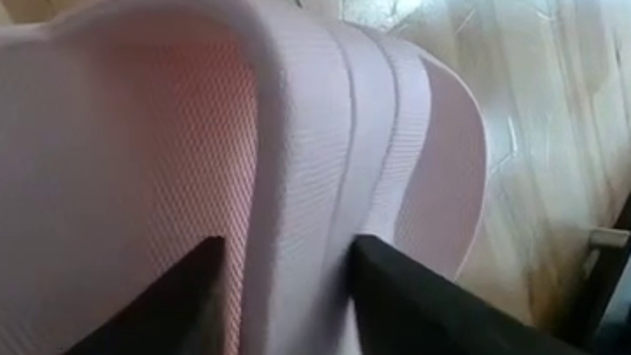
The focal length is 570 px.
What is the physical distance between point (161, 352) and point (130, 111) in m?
0.060

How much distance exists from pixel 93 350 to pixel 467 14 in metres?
0.209

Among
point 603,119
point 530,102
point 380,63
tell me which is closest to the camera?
point 380,63

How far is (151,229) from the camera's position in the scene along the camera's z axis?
4.41 inches

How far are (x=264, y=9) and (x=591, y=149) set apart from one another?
0.309m

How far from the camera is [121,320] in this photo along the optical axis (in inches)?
2.70

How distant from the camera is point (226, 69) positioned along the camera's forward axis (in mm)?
109

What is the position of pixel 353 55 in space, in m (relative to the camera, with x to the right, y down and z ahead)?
(0.006, -0.020, 0.095)

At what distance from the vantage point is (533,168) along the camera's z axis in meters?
0.291

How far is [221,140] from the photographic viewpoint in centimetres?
11.4

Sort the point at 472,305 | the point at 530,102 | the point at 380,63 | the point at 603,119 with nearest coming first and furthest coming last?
1. the point at 472,305
2. the point at 380,63
3. the point at 530,102
4. the point at 603,119

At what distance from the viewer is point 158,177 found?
0.366ft

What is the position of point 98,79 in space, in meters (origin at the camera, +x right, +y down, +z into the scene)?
(-0.042, -0.019, 0.104)

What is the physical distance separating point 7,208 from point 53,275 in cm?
1.5

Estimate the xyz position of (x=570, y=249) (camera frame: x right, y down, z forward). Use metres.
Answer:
(0.139, 0.039, 0.333)

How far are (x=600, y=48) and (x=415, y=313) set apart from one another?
0.319 m

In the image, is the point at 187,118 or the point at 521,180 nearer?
the point at 187,118

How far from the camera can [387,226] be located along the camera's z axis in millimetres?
125

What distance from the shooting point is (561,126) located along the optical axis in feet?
1.019

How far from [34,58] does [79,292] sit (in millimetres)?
45

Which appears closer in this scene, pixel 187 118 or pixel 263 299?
pixel 263 299

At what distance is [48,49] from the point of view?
0.324 ft

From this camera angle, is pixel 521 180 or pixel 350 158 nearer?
pixel 350 158
